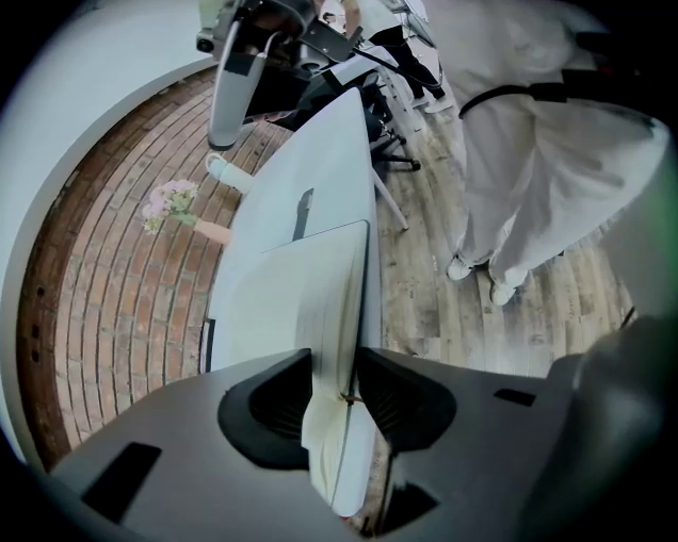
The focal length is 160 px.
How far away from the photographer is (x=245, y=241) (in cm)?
38.3

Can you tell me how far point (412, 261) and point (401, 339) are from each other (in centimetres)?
42.7

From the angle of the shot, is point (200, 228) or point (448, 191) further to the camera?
point (448, 191)

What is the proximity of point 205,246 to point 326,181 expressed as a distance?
1.831 ft

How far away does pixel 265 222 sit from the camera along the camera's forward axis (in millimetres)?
327

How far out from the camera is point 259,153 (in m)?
0.71

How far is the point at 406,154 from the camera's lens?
107.1 centimetres

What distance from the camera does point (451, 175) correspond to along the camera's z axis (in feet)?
2.73

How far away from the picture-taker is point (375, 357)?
0.272 feet

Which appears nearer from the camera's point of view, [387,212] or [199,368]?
[199,368]

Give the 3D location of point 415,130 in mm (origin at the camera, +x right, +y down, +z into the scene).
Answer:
(687, -1267, 1092)

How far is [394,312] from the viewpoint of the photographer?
830 mm

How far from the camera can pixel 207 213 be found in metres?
0.52

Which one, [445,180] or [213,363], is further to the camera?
[445,180]

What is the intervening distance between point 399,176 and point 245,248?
1172 mm

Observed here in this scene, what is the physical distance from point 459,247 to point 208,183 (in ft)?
3.72

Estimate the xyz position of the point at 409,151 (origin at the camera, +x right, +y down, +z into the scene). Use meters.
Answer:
(0.574, -0.966, 1.064)

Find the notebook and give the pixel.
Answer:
(319, 285)
